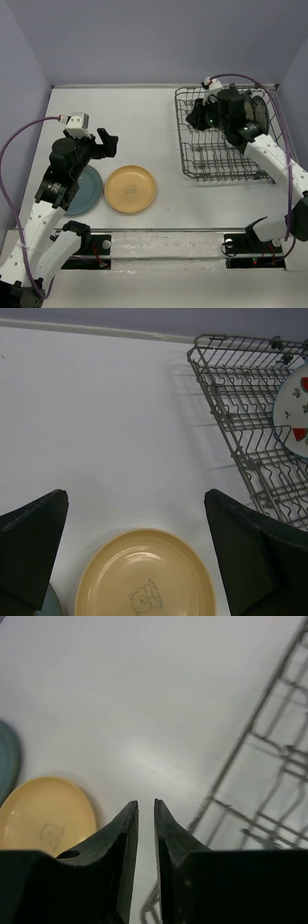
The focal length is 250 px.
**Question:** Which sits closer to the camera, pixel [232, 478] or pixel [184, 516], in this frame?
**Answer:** Pixel [184, 516] is closer.

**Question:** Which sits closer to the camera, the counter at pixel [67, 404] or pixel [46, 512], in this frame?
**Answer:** Pixel [46, 512] is closer.

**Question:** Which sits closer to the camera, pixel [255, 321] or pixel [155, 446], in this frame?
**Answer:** Pixel [155, 446] is closer.

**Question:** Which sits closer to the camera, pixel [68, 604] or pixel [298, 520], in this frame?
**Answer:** Pixel [68, 604] is closer.

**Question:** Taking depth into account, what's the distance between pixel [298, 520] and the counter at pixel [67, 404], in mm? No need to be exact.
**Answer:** It comes to 498 mm.

